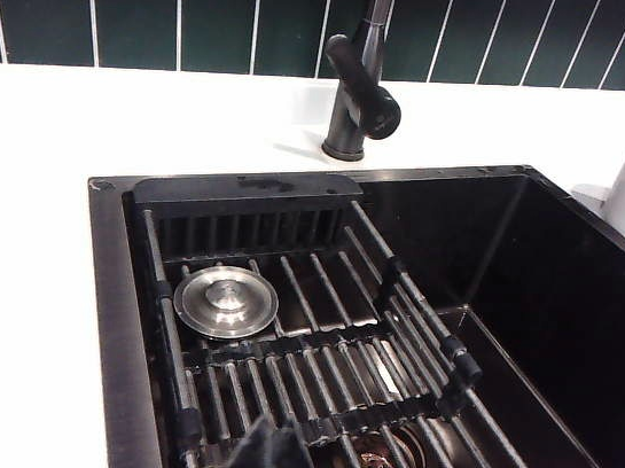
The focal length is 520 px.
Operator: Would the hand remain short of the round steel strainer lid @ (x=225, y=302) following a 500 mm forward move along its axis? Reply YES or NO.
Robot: NO
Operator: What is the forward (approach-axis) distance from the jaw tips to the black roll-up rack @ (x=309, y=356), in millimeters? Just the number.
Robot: 253
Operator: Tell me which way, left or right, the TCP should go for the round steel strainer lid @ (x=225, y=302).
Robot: left
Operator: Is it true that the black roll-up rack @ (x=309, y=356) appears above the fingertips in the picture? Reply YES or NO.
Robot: YES
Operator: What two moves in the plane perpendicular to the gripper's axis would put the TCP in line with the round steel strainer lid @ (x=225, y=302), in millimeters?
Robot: 78 left, 179 down
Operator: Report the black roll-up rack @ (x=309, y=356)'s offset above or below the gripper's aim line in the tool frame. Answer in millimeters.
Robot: 213 down
